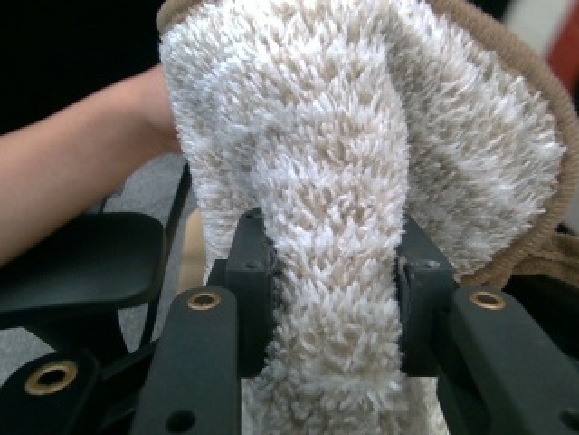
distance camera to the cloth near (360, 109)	78 mm
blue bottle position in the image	blue bottle not visible
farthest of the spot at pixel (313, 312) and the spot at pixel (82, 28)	the spot at pixel (82, 28)
